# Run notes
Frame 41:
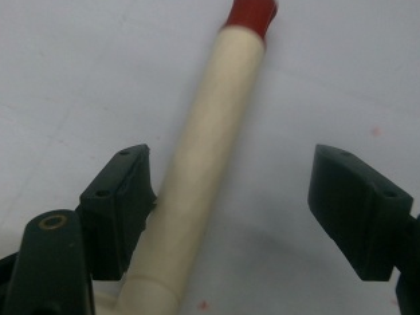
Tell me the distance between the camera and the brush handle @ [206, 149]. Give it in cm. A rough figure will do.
Approx. 11 centimeters

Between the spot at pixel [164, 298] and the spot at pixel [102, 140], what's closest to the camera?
The spot at pixel [164, 298]

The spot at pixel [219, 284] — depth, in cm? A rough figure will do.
Approx. 11 centimeters

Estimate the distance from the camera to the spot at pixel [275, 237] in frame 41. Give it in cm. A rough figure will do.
Approx. 12 centimeters

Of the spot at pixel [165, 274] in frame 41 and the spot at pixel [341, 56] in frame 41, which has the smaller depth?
The spot at pixel [165, 274] in frame 41

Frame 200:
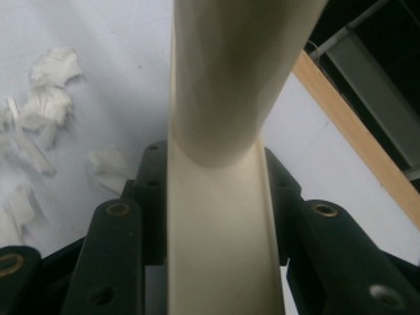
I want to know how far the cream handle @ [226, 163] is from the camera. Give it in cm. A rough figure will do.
Approx. 9 centimeters

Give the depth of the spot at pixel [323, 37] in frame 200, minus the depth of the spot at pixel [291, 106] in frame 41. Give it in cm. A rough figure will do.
130 centimeters

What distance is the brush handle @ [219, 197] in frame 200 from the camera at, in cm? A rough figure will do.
Approx. 8 centimeters

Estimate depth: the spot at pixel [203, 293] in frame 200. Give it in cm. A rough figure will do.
Approx. 6 centimeters

